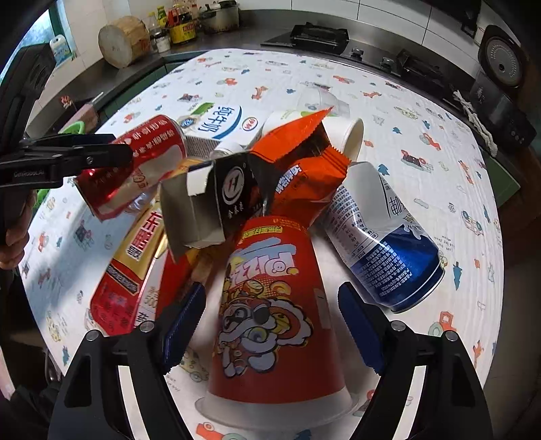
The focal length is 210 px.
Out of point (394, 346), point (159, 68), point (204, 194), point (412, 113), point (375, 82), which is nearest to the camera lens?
point (394, 346)

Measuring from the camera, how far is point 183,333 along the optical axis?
0.080m

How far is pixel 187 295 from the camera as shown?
0.316 feet

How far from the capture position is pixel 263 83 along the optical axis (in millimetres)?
310

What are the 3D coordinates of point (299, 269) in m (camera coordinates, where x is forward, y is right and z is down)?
(0.107, 0.016, 0.021)

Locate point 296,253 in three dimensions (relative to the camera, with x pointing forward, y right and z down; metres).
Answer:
(0.114, 0.015, 0.013)

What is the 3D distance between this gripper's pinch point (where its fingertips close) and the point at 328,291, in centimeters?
5.7

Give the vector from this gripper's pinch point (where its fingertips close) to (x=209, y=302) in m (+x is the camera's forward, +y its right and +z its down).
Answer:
(0.029, -0.050, 0.022)

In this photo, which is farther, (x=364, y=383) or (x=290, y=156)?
(x=364, y=383)

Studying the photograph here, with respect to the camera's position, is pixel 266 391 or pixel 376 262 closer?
pixel 266 391

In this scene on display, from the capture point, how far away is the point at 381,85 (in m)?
0.327

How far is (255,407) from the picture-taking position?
6.1 cm

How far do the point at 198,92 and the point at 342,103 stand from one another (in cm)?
25.6

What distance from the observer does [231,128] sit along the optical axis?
0.188 meters

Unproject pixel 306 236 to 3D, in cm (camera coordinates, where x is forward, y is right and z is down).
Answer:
(13.2, 2.4, 0.4)

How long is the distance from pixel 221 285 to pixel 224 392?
10.0 centimetres

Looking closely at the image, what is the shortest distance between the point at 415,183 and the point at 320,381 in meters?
0.239

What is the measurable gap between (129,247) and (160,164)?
0.089m

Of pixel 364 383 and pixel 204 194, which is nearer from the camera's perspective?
pixel 204 194

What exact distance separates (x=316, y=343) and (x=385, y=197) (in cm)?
11.5

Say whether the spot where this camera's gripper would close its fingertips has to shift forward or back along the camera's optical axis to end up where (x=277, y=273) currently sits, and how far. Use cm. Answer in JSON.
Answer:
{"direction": "back", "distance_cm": 2.7}

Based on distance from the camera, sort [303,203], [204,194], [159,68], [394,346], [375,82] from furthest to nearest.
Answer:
1. [159,68]
2. [375,82]
3. [303,203]
4. [204,194]
5. [394,346]

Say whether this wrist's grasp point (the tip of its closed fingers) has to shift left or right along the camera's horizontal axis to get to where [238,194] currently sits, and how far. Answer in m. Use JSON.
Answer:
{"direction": "left", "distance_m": 0.018}

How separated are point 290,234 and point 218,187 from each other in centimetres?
5.0

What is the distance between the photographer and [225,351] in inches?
3.33

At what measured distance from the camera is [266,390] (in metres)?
0.066

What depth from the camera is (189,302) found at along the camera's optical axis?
92mm
